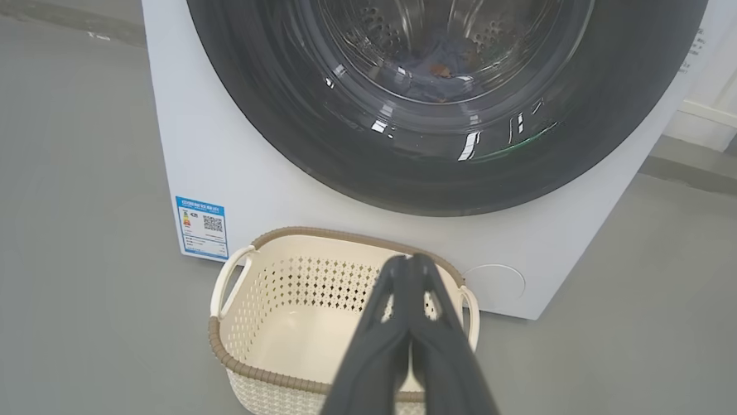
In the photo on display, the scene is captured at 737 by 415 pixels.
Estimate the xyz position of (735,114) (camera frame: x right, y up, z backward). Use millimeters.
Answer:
(1194, 301, -1142)

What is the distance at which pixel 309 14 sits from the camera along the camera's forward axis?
0.408 metres

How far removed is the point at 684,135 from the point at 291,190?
144.1 cm

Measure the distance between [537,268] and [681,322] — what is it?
1.303 feet

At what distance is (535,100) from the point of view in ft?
1.326

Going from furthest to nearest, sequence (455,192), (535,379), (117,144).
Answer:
(117,144) > (535,379) > (455,192)

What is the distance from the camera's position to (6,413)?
1.457ft

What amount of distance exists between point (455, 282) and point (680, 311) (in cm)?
54.0

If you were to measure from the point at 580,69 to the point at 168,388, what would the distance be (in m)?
0.564

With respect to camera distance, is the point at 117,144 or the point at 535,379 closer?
the point at 535,379

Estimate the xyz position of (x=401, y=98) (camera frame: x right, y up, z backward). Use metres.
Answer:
(0.038, 0.124, -0.458)

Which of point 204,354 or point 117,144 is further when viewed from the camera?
point 117,144

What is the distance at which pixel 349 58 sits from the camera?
0.441 m

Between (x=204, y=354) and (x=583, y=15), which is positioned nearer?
(x=583, y=15)

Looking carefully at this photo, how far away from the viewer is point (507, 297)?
0.594 meters

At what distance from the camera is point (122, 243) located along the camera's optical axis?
0.634 metres

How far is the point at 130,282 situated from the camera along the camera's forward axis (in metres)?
0.588

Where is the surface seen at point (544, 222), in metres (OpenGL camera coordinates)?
(0.228, -0.021, -0.502)

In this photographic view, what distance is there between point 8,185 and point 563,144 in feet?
2.618

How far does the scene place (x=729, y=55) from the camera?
104.5 cm

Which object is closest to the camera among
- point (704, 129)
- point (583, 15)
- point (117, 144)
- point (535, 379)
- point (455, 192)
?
point (583, 15)

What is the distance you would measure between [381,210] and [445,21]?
0.788ft

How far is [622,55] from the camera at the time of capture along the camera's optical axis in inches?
13.58
